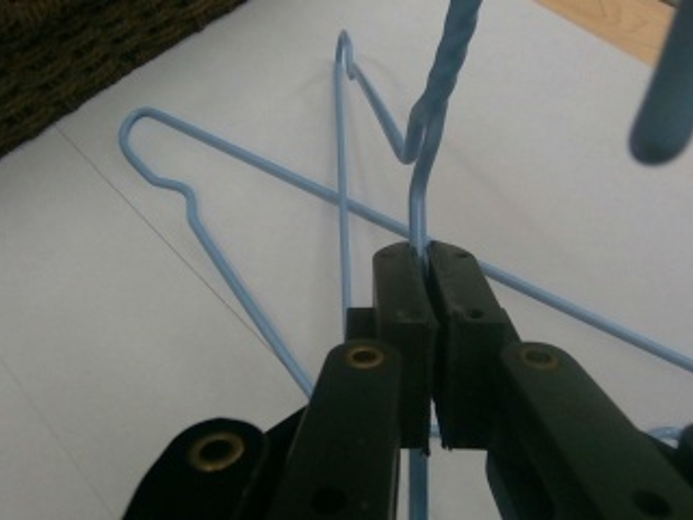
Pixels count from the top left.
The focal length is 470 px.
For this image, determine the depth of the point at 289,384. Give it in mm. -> 219 mm
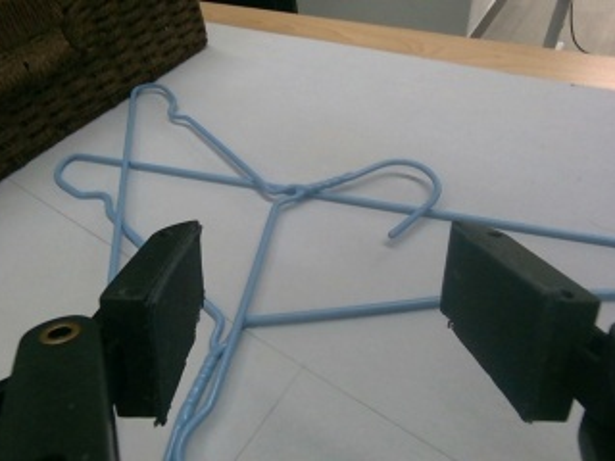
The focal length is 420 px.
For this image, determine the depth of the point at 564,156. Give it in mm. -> 274 mm
